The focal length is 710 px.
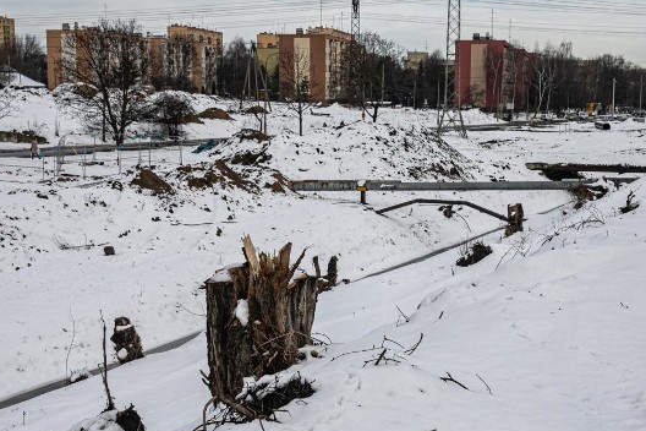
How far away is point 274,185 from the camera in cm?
2796

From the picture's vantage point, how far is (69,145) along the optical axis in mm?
43419

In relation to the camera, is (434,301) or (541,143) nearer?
(434,301)

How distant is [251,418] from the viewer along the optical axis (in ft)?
15.8

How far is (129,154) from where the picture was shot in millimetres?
39817

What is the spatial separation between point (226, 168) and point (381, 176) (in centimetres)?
795

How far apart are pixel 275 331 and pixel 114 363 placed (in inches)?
343

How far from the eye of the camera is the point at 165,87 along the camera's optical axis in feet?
255

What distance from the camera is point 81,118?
56.0 metres

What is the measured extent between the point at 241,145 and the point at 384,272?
1624 centimetres

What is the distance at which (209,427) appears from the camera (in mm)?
5358

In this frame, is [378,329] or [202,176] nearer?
[378,329]

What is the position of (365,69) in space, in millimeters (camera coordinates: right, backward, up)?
(4216, -70513, 14275)

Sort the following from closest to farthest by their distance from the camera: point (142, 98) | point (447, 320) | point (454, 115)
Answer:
point (447, 320) → point (142, 98) → point (454, 115)

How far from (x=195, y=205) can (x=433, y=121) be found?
1719 inches

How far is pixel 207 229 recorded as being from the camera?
22420 mm

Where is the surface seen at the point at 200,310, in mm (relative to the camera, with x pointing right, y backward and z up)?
(-2976, -17543, -2321)

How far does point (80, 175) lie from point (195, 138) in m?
23.6

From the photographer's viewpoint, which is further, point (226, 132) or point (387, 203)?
point (226, 132)

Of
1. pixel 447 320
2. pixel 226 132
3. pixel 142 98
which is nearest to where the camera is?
pixel 447 320

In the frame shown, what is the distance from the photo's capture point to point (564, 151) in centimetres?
4485

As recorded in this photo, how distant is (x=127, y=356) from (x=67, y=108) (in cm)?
4916

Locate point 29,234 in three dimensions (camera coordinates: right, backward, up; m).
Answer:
(-8.03, -20.37, -0.55)
